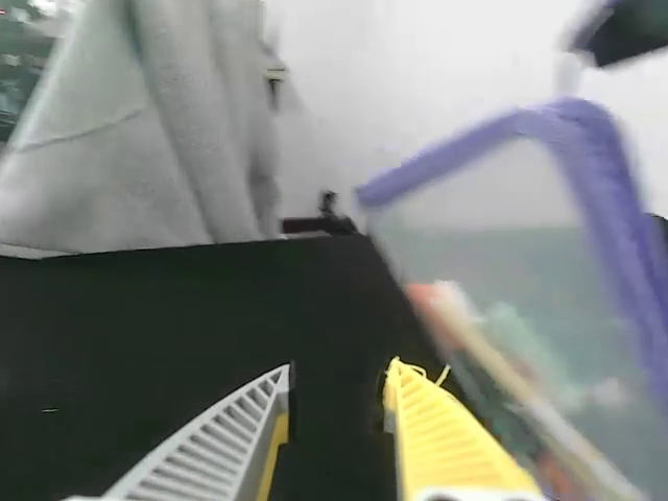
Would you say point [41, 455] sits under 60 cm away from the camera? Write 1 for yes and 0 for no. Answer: 1
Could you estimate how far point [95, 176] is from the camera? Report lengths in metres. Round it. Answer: 0.47 m
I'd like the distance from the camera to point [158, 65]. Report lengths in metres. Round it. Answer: 0.45 m
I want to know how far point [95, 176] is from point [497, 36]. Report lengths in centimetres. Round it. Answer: 89 cm
